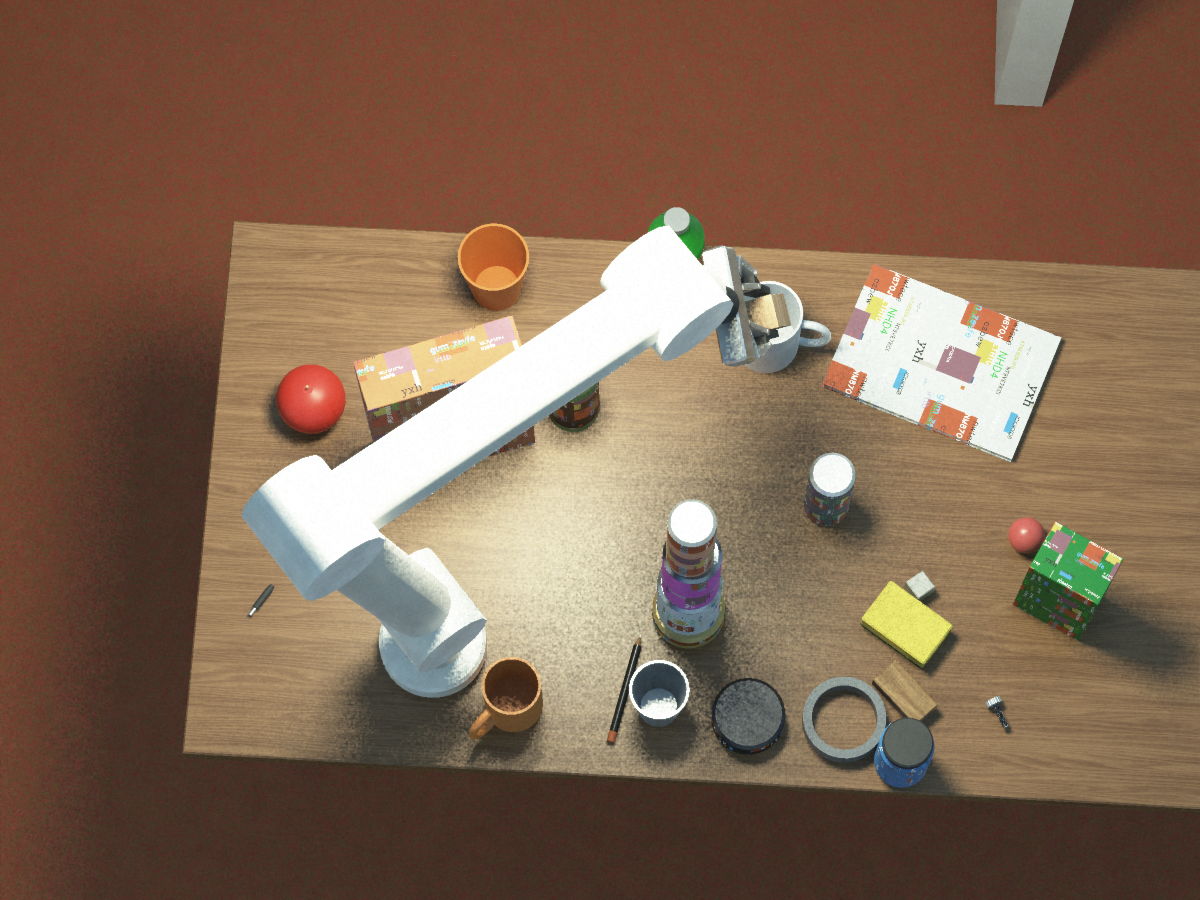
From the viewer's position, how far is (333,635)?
395.0 centimetres

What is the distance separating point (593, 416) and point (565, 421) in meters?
0.037

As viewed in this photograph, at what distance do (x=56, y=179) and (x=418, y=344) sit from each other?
138.0cm

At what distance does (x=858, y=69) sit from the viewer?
4986mm

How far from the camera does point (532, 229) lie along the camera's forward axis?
16.132 ft

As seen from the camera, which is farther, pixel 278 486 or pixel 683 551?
pixel 683 551

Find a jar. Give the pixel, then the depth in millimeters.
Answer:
(904,752), 3789 millimeters

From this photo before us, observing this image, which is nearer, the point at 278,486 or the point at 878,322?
the point at 278,486

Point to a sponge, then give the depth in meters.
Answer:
[906,624], 3.916 meters

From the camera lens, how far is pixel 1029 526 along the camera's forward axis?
3.937 metres

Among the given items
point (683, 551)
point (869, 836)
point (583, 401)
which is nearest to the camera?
point (683, 551)

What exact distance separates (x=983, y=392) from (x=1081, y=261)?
935mm

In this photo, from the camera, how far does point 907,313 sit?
4046 millimetres

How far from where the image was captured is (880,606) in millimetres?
3923

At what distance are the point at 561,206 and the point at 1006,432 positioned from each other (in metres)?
1.124

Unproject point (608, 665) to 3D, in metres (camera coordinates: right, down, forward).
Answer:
(0.010, 0.252, 3.936)

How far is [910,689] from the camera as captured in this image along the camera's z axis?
12.798 feet

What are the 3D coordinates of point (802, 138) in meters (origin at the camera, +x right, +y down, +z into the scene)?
(0.299, -0.459, 4.955)

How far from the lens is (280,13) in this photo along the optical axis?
197.65 inches
